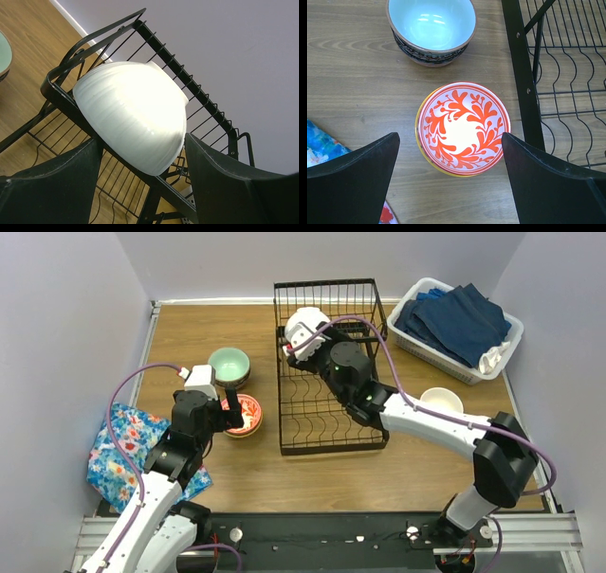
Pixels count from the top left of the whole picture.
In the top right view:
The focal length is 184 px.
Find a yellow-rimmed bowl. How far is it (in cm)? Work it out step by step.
Pixel: (419, 142)
Endpoints: (447, 174), (475, 83)
Size in the image = sqrt((475 - 447)^2 + (174 - 83)^2) = 95 px
True size: about 11.7 cm
Distance = focal length * true size / size in the image = 184 * 11.7 / 95 = 22.7 cm
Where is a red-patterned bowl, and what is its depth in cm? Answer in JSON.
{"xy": [463, 128], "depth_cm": 26.8}
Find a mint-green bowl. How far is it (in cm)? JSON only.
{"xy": [431, 25], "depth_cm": 26.9}
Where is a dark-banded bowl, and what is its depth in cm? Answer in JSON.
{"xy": [426, 55], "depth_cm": 24.4}
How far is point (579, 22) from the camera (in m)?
0.388
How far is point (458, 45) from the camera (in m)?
0.242
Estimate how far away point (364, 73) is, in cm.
30.2
